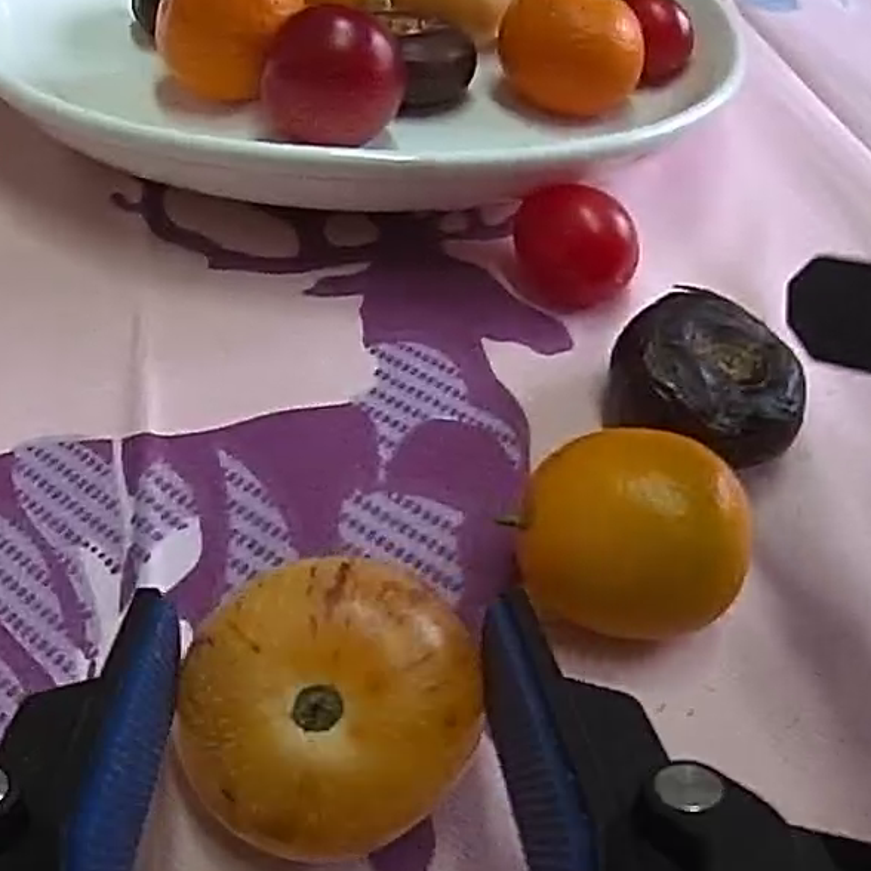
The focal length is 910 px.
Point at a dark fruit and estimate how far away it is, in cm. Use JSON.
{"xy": [705, 375], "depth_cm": 17.0}
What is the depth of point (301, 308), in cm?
21.0
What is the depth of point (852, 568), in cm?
16.2
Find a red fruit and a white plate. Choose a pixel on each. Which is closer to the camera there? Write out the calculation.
Red fruit: at (575, 246), depth ≈ 20.3 cm
White plate: at (76, 68), depth ≈ 27.6 cm
Compare the depths: 20.3 < 27.6
Answer: red fruit
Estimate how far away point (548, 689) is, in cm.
9.3
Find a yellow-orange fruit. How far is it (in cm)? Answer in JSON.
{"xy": [331, 708], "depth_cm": 10.9}
